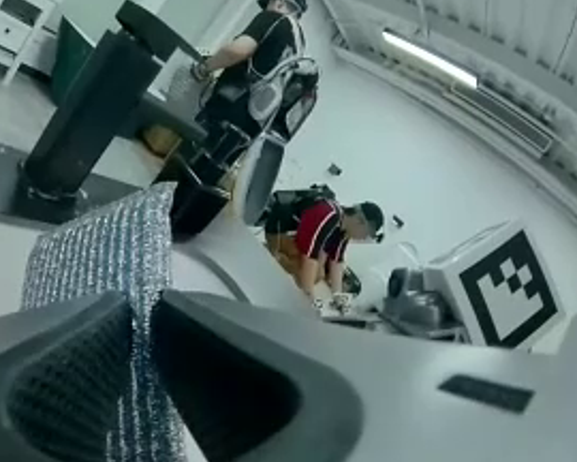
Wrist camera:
Operator: What's the range from the camera to the spot at pixel <413, 206> in meters? No need to be exact.
Robot: About 4.6m.
Operator: How much larger is the depth of the spot at pixel <142, 144> than that of the spot at pixel <5, 56> in meters? No need to be exact.
Robot: About 1.4m.
Operator: which one is more distant the spot at pixel <362, 41> or the spot at pixel <163, 279>
Robot: The spot at pixel <362, 41>.
Operator: From the camera, how far is the spot at pixel <428, 26> in meters? No need to be exact.
Robot: About 3.0m.
Operator: What's the straight distance from the spot at pixel <163, 279> over to the spot at pixel <5, 56> in meters? No need to be exact.
Robot: About 2.4m.
Operator: distance camera the scrubber near <105, 279>
Measure in meters. No need to be exact.
Robot: About 0.1m.
Operator: How much distance lies between the spot at pixel <362, 41> and the scrubber near <105, 279>, point to point in meters? No need to be exact.
Robot: About 5.2m.
Operator: Please tell me the depth of the spot at pixel <28, 73> as seen from the camera. Measure in meters. No need to be exact.
Robot: About 1.8m.
